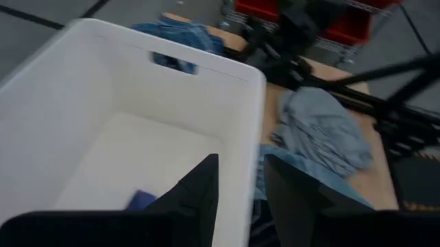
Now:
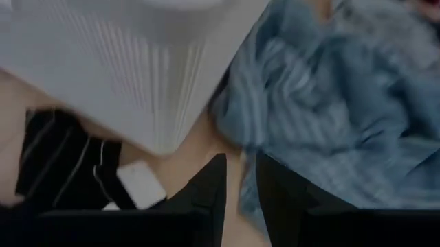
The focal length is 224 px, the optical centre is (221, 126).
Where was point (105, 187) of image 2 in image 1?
out of view
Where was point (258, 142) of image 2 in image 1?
out of view
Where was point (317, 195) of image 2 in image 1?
on the gripper
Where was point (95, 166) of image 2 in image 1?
out of view
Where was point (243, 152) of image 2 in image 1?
out of view
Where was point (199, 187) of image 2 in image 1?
on the gripper
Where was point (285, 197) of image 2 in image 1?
on the gripper
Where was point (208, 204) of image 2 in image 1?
on the gripper
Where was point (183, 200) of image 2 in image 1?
on the gripper
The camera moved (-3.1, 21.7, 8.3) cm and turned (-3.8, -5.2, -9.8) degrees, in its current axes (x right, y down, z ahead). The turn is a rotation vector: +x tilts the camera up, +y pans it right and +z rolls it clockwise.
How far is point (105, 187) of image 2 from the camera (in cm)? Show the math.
Match in image 1: out of view, so can't triangulate
Depth ~ 23.5 cm
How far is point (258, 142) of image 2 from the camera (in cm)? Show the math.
Match in image 1: out of view, so can't triangulate
Depth ~ 26.9 cm
